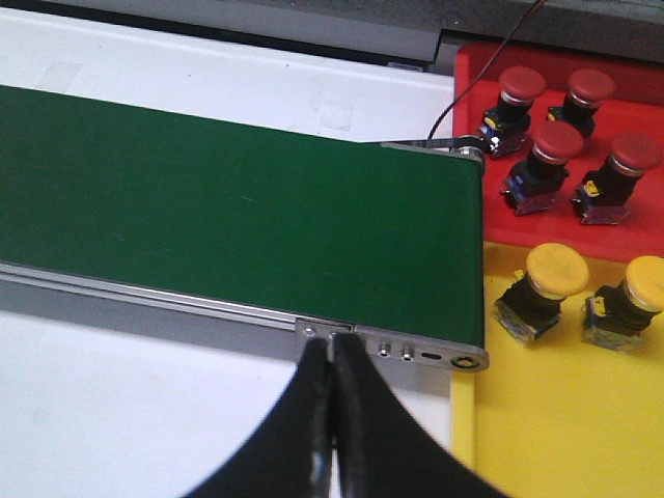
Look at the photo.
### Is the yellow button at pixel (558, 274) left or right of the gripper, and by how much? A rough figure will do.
14cm to the right.

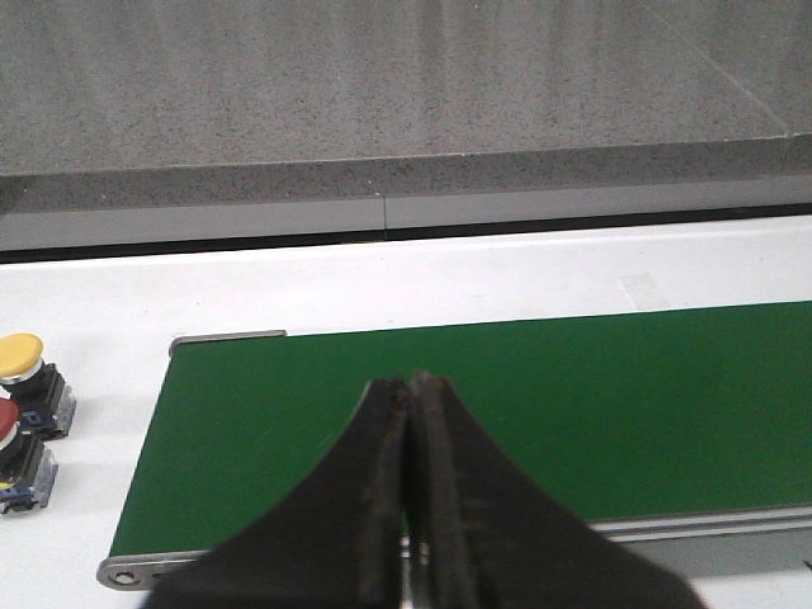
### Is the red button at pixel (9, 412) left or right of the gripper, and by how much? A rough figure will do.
24cm to the left.

